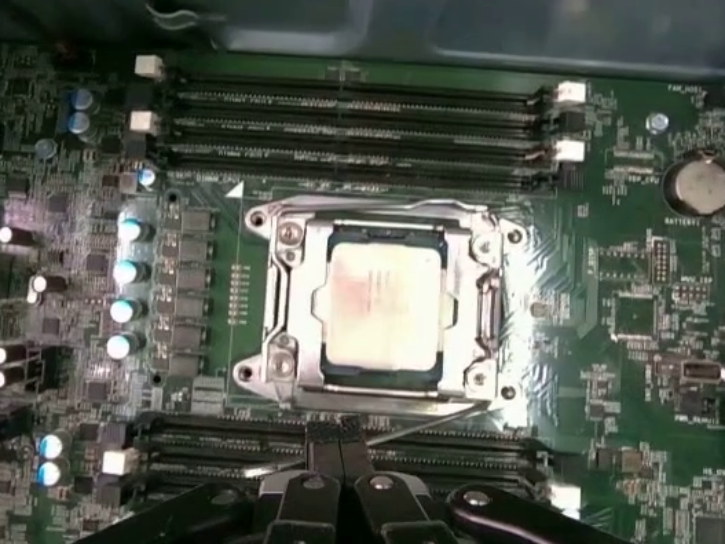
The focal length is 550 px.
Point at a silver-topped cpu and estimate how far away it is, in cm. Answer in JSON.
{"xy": [383, 296], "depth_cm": 19.0}
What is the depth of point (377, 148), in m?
0.201
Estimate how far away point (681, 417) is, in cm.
19.4
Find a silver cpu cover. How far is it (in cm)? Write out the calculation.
Position in the image: (292, 310)
Edges: (266, 296), (502, 315)
Size in pixels = sqrt((502 - 266)^2 + (315 - 296)^2) = 237 px
Real size ≈ 8.3 cm
Depth = focal length * real size / size in pixels = 550 * 8.3 / 237 = 19.3 cm
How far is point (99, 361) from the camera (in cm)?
19.7
